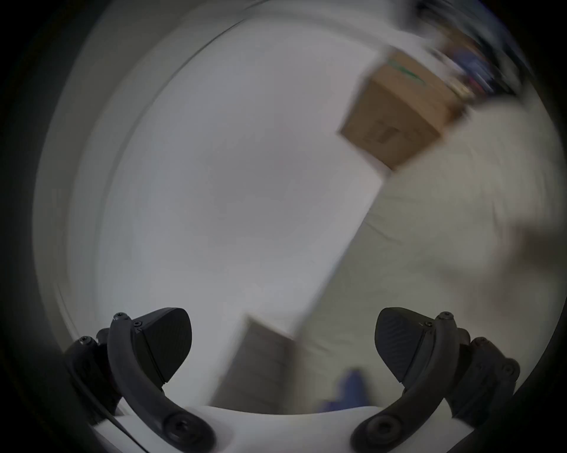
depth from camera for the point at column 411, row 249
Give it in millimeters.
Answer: Approx. 436 millimeters.
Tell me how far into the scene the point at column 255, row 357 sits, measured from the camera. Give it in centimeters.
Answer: Approx. 73.9 centimeters.
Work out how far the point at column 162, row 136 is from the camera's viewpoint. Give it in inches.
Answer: Approx. 49.3 inches.
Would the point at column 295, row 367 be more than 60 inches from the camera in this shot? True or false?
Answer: False.
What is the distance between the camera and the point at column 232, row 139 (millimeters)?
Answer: Approx. 1164 millimeters.
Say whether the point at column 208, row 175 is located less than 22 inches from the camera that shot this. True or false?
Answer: False.
